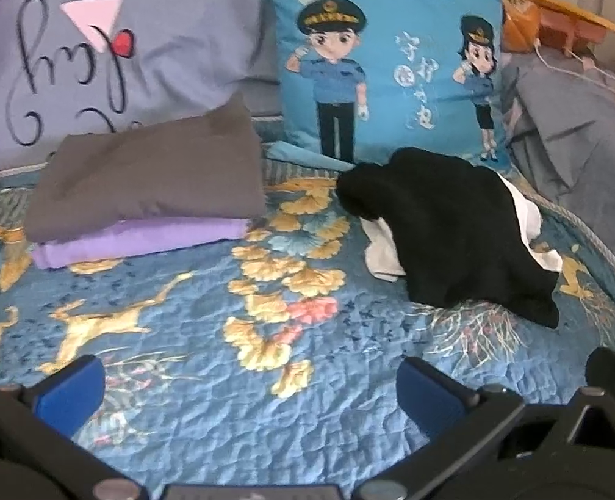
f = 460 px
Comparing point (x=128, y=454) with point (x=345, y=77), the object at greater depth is point (x=345, y=77).
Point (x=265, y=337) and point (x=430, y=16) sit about 21.8 inches from each other.
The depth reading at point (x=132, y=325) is 17.3 inches.
